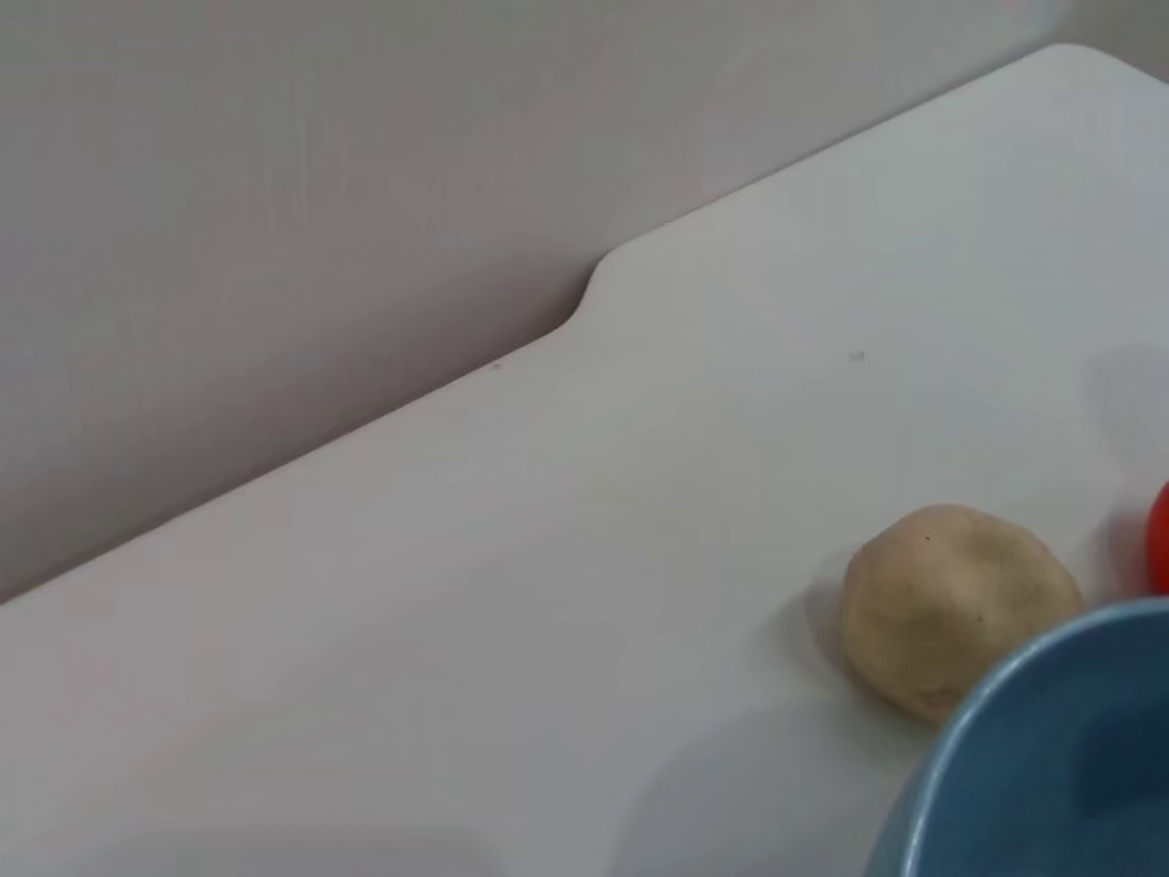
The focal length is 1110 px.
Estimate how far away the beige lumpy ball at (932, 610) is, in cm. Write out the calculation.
Physical size: about 6.1 cm
Edges: (854, 675), (1028, 532)
Apparent size = sqrt((1028 - 854)^2 + (675 - 532)^2) = 225 px
Depth = focal length * physical size / apparent size = 1110 * 6.1 / 225 = 30.1 cm
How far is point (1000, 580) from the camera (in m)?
0.296
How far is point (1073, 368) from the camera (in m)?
0.434
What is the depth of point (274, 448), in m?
0.385
